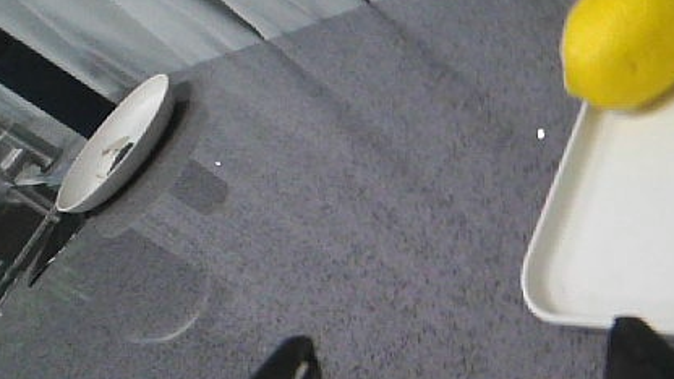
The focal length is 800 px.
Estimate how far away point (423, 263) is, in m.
0.47
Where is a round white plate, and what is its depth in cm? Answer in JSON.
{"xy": [143, 115], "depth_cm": 107.8}
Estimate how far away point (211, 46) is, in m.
1.03
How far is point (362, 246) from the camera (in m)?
0.53
